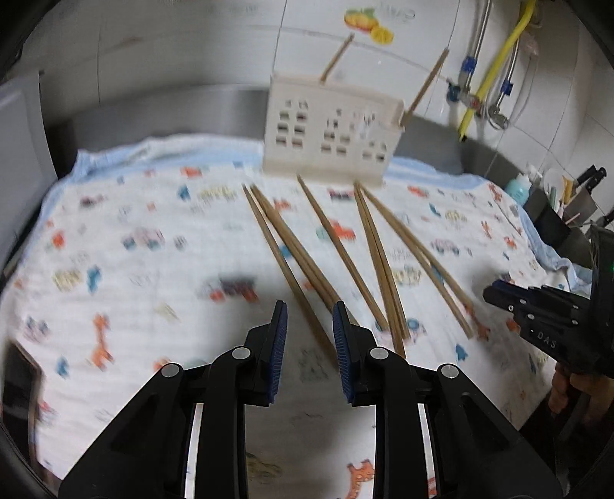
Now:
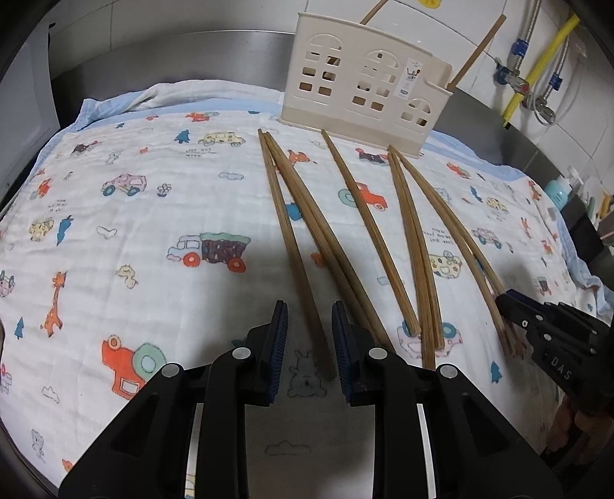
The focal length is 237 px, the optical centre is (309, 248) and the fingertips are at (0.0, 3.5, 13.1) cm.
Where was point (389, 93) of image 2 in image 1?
[350, 139]
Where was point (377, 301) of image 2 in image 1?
[354, 310]
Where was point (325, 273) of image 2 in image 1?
[314, 295]
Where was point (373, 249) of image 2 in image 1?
[347, 272]
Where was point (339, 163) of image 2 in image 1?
[314, 205]
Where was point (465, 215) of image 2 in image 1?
[424, 232]
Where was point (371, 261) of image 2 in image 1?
[346, 282]
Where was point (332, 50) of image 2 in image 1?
[300, 110]
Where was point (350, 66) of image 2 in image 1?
[316, 121]
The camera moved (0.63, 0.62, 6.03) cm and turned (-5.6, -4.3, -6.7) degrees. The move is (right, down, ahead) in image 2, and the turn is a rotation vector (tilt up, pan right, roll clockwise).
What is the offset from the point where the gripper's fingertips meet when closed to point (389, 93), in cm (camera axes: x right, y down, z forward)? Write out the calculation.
In image 1: (350, 139)
Lens distortion: too large to triangulate
Depth ≈ 21.1 cm
Right of the camera ≈ 8.8 cm
Down from the camera ≈ -17.2 cm
From the fingertips = (right, down, depth) − fingertips = (8.8, -17.2, 21.1) − (0.0, 3.5, 13.1) = (8.8, -20.7, 8.0) cm
Would the fingertips close on that exact spot? no
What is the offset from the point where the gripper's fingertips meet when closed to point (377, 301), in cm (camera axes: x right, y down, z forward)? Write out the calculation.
In image 1: (354, 310)
Lens distortion: too large to triangulate
Depth ≈ 14.4 cm
Right of the camera ≈ 4.3 cm
Down from the camera ≈ 3.4 cm
From the fingertips = (right, down, depth) − fingertips = (4.3, 3.4, 14.4) − (0.0, 3.5, 13.1) = (4.3, -0.1, 1.3) cm
Would the fingertips close on that exact spot? maybe
